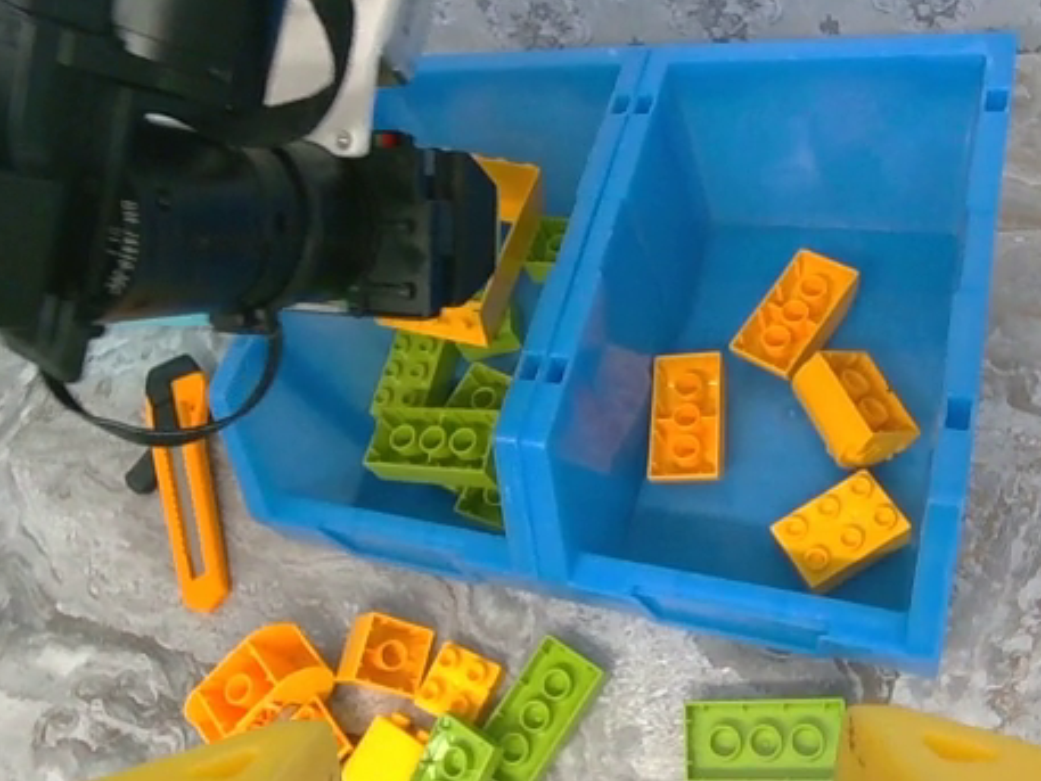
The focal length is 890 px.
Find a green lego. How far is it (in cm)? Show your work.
Position in the image: (552, 695)
Opposite edges: (502, 699), (563, 738)
Span in the image = sqrt((563 - 502)^2 + (738 - 699)^2) = 72 px
True span ≈ 3.2 cm
Distance = focal length * true span / span in the image = 890 * 3.2 / 72 = 39.6 cm
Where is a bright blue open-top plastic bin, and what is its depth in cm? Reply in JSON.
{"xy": [702, 165], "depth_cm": 44.3}
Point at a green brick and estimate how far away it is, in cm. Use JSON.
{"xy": [739, 741], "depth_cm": 34.9}
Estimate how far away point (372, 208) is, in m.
0.307
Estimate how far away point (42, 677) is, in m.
0.481
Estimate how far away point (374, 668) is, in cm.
40.7
